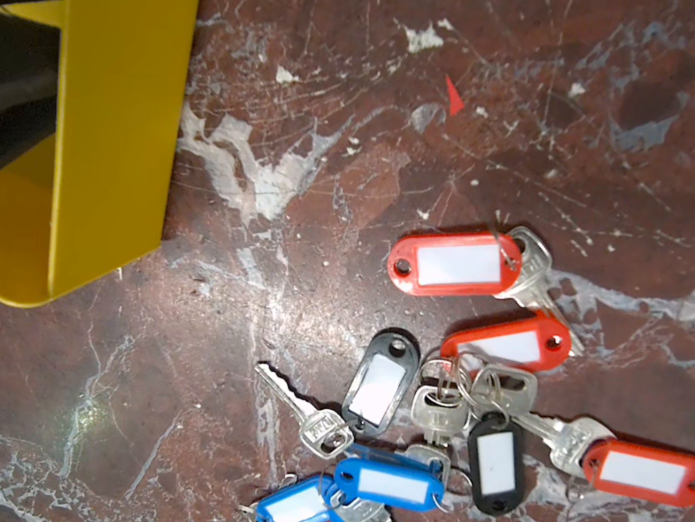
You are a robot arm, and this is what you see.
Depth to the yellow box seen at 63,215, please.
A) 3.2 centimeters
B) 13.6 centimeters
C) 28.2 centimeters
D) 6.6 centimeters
B)
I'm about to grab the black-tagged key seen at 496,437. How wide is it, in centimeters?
2.2 centimeters
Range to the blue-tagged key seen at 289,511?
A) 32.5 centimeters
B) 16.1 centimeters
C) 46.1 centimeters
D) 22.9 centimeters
D)
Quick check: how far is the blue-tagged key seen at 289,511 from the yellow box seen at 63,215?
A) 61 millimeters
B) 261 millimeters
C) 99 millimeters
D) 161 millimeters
D)
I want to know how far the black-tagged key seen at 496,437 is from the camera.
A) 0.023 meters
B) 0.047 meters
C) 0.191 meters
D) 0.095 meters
C)
